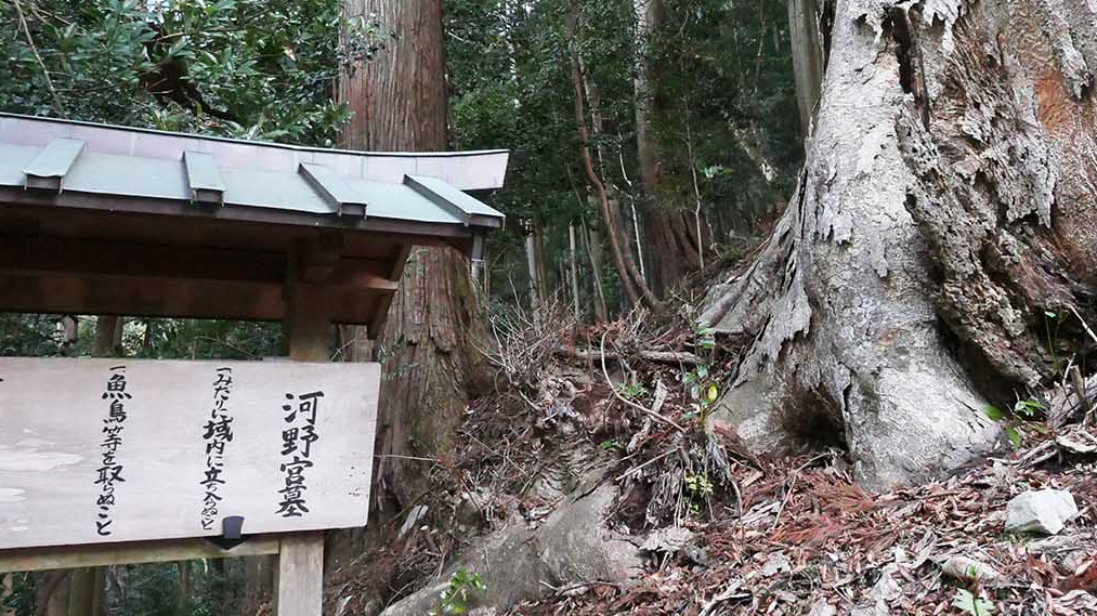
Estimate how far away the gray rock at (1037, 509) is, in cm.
263.9
